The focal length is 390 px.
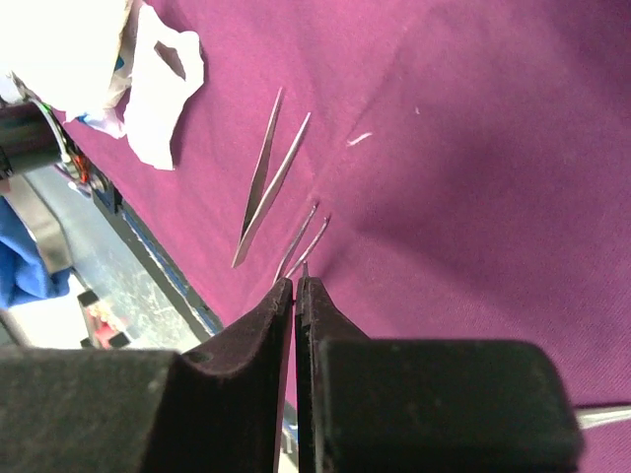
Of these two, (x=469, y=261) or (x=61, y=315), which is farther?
(x=61, y=315)

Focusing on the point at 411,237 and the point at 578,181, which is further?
the point at 411,237

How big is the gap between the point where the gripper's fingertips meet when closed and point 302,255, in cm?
5.9

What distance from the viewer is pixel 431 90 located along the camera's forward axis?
0.12 meters

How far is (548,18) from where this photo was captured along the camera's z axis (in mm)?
93

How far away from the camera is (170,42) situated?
0.19m

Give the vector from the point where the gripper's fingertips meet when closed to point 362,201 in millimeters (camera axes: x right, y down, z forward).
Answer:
(27, -33, 13)

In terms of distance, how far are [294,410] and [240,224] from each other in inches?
6.89

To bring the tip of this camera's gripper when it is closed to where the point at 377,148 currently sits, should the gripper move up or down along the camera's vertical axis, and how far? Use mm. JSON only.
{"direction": "up", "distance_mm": 51}

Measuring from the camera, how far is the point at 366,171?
153 millimetres

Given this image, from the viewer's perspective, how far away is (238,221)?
239 mm

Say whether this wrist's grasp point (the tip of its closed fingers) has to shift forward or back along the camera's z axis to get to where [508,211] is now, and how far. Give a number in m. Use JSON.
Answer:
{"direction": "back", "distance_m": 0.027}

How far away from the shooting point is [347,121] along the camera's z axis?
148mm

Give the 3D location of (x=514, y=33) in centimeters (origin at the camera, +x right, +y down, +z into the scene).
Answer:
(5.1, -5.3, 9.9)

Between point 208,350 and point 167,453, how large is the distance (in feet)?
0.15

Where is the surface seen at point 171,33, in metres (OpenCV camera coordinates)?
(-0.071, -0.101, 0.187)

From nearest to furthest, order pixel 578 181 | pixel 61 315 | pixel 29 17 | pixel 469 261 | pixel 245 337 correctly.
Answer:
1. pixel 245 337
2. pixel 578 181
3. pixel 469 261
4. pixel 29 17
5. pixel 61 315

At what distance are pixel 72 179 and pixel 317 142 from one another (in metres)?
0.43

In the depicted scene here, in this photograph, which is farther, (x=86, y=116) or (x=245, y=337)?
(x=86, y=116)

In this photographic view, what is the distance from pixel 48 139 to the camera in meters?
0.37

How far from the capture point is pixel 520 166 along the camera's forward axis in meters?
0.11

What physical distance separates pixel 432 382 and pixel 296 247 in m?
0.18

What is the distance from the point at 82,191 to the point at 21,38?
27.2cm

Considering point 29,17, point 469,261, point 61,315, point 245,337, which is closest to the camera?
point 245,337

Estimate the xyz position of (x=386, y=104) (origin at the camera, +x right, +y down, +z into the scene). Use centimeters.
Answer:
(2.4, -4.7, 13.3)

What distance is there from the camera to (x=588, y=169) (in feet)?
0.34

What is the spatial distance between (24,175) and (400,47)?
0.78 m
